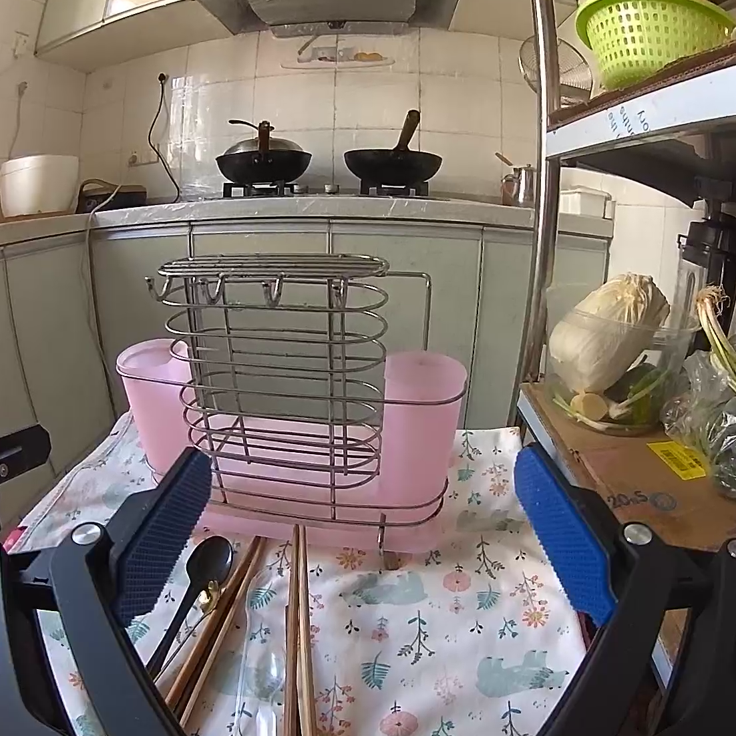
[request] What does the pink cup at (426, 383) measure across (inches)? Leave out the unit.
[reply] 2.0
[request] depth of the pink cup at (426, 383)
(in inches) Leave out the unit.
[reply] 10.6
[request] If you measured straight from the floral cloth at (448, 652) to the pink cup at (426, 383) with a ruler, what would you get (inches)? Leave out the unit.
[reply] 7.8
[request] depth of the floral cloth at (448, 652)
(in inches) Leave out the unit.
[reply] 8.7
